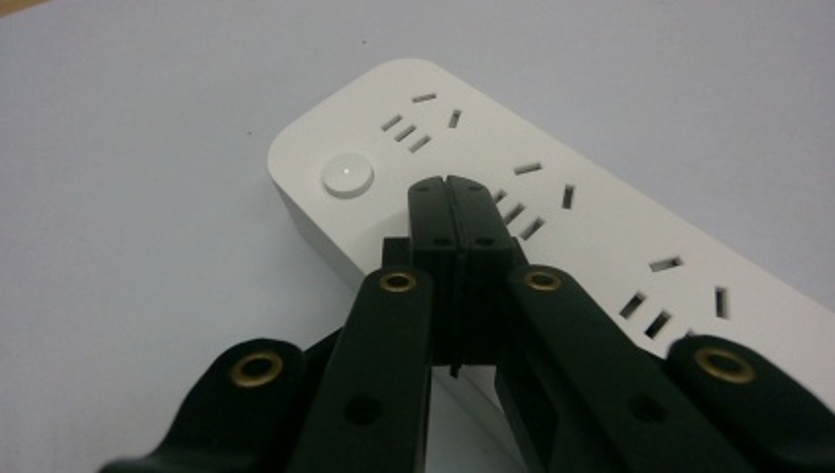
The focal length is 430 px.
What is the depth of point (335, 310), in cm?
13.5
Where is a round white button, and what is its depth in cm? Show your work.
Pixel: (347, 178)
Endpoints: (330, 192), (365, 157)
Apparent size = sqrt((365 - 330)**2 + (192 - 157)**2) = 49 px
True size ~ 1.4 cm
Distance = focal length * true size / apparent size = 430 * 1.4 / 49 = 12.3 cm
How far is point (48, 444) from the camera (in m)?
0.12
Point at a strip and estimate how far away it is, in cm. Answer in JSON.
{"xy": [591, 227], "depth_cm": 10.8}
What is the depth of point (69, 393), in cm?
12.9
